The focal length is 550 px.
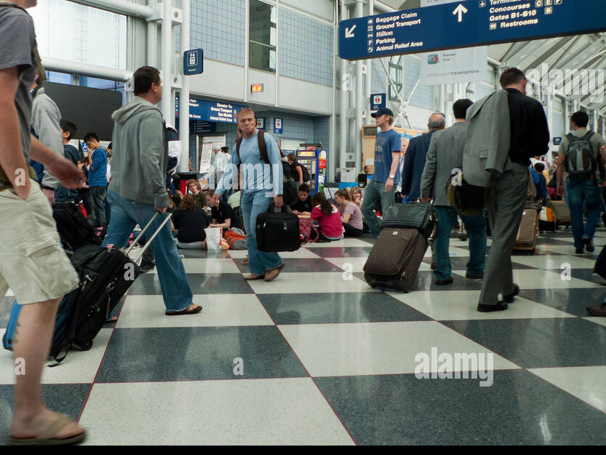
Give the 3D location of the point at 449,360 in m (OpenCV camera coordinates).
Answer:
(0.73, 0.67, 2.89)

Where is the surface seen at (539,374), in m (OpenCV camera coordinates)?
(1.10, 0.69, 2.74)

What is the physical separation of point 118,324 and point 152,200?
823 millimetres

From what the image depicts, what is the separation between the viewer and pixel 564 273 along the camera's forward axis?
583 cm

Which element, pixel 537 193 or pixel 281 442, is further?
pixel 537 193

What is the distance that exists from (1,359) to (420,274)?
426 cm

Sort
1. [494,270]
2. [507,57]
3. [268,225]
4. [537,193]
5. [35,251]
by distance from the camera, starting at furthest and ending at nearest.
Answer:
[507,57], [537,193], [268,225], [494,270], [35,251]

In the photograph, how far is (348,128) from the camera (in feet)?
60.4

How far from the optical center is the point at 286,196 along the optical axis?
5977 millimetres

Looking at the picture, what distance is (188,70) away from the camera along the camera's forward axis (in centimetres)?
1242

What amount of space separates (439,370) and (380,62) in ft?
58.1

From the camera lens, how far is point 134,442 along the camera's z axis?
5.89 ft

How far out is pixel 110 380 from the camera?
7.88 feet

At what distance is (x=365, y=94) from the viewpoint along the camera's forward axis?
60.8ft

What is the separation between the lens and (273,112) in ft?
55.4

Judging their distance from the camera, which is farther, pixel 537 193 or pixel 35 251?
pixel 537 193

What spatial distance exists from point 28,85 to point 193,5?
13125 millimetres

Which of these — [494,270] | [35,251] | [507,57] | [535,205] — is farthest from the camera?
[507,57]

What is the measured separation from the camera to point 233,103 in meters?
15.3

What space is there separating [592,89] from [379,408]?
1423 inches

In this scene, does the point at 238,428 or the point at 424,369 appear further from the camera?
the point at 424,369

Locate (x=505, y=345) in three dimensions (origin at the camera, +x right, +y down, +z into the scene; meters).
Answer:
(1.12, 0.66, 3.25)

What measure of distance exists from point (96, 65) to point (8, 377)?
10628 mm
